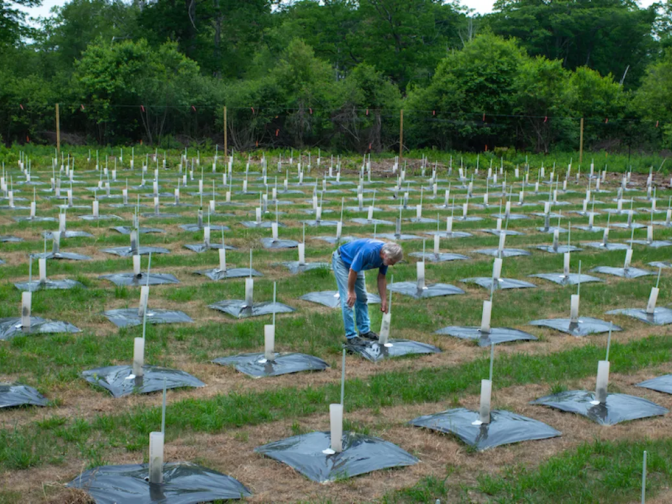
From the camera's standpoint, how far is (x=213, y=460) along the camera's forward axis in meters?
5.95

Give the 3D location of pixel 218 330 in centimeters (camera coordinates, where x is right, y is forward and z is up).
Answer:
(-119, 941, -80)

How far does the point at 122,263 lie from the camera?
13.2 meters

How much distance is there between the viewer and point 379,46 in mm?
51424

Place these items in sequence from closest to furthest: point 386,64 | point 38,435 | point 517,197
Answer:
point 38,435 < point 517,197 < point 386,64

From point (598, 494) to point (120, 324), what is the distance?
19.0ft

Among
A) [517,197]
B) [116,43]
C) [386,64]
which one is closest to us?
[517,197]

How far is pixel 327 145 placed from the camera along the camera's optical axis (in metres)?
38.0

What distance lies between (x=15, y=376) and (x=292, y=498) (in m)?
3.36

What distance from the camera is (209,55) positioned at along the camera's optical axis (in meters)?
52.2

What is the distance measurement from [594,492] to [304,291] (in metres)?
6.57

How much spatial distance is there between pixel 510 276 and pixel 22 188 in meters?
14.2

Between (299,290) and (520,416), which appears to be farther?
(299,290)

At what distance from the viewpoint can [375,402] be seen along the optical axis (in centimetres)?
717

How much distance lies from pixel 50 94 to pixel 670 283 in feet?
99.3

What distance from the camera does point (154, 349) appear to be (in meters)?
8.66

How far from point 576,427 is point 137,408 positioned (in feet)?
10.8

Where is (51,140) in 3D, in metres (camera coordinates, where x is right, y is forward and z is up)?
(-11.20, 37.13, 4.41)

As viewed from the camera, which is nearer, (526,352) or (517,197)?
(526,352)

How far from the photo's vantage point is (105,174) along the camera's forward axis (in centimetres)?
2561

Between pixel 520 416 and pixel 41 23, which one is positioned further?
pixel 41 23

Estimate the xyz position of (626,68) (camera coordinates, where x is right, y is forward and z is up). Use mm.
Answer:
(18840, 57659, 11957)

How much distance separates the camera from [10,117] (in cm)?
3631
